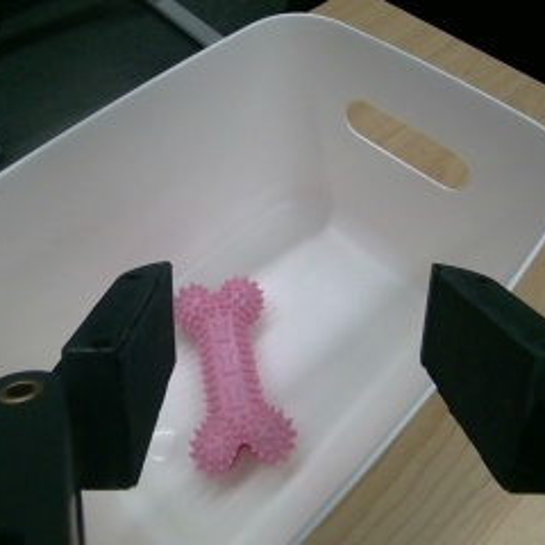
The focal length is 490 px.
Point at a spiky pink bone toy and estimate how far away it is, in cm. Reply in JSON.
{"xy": [244, 423], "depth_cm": 26.3}
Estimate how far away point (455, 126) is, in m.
0.249
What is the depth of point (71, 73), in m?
1.508
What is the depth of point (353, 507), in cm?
27.3
